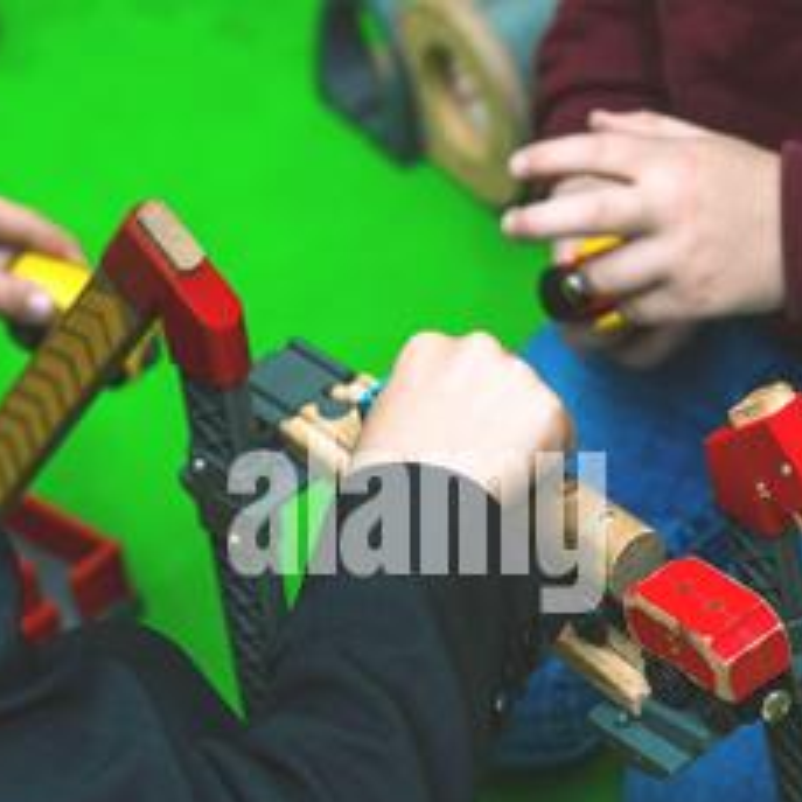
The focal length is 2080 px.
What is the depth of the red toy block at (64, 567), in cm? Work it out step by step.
Endpoints: (31, 495), (69, 628)
Actual size ≈ 8.8 cm
Apparent size = sqrt((69 - 31)^2 + (628 - 495)^2) = 138 px
Depth = focal length * actual size / apparent size = 2080 * 8.8 / 138 = 132.6 cm
